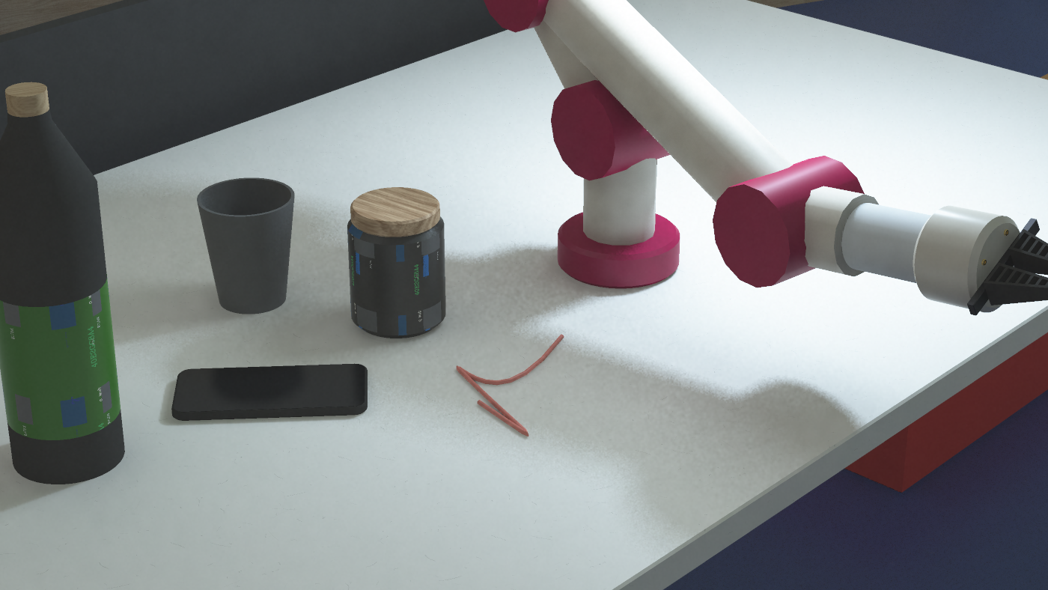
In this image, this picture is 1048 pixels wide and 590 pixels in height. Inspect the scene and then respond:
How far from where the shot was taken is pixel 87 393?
1.542 meters

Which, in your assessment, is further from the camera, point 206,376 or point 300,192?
point 300,192

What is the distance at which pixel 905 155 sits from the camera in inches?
85.29

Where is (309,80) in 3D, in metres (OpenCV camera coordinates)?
(-0.253, -0.253, 2.373)

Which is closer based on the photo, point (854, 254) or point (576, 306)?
point (854, 254)

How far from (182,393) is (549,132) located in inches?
26.91

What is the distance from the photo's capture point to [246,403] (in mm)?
1665

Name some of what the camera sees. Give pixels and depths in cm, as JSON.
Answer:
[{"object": "bottle", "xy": [54, 303], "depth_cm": 149.8}, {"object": "phone", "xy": [270, 391], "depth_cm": 168.2}]

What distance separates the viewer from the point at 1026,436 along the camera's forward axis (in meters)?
3.389

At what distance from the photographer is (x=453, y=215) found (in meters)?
2.025

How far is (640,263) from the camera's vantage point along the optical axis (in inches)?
73.33

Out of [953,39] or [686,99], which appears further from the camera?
[953,39]

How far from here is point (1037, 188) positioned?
2.086 m

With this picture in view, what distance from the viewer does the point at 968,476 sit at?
3.273 m

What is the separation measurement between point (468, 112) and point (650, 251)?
0.481m

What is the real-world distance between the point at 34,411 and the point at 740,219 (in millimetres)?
587

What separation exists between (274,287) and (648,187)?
14.06 inches

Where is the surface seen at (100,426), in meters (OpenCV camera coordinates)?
(-0.329, 0.102, 1.562)
